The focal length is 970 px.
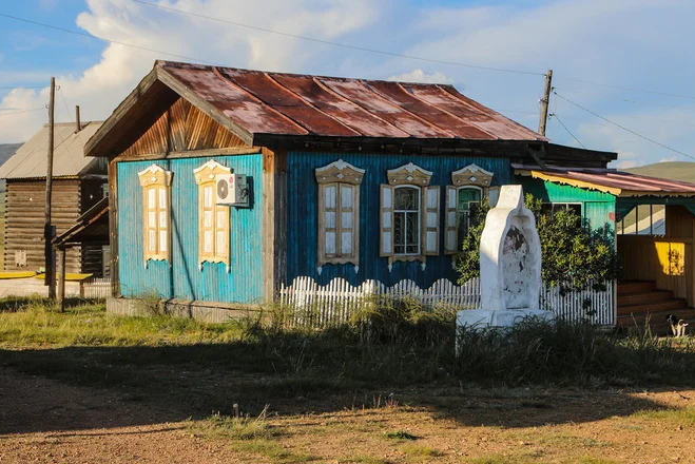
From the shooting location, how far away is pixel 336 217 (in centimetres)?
1697

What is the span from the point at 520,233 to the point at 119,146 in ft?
33.5

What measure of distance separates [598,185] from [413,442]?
970 cm

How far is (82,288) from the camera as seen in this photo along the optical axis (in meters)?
24.3

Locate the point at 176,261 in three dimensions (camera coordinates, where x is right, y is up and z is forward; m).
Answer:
(-3.28, -0.56, 18.61)

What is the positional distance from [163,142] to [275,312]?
526 centimetres

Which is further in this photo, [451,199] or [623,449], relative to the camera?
[451,199]

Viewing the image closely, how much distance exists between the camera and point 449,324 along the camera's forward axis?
13.9 metres

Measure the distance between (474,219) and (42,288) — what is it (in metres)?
12.6

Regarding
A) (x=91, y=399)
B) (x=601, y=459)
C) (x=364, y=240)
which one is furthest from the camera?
(x=364, y=240)

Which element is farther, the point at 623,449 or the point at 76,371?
the point at 76,371

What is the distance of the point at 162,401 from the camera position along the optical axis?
10.4 meters

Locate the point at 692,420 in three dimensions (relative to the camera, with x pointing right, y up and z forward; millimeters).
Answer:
(3429, -1872, 9597)

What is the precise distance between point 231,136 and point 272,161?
134 centimetres

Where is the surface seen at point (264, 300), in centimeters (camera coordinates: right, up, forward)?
(-142, -116, 1645)

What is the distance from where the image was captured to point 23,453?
310 inches

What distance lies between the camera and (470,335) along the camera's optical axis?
1229cm

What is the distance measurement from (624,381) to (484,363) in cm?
170

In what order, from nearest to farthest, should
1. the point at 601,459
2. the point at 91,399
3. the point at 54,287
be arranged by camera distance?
the point at 601,459 < the point at 91,399 < the point at 54,287

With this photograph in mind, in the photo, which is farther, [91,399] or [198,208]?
[198,208]

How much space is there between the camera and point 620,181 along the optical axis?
58.8 feet

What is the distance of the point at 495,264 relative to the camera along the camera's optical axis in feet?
40.6

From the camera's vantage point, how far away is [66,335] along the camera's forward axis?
15536mm
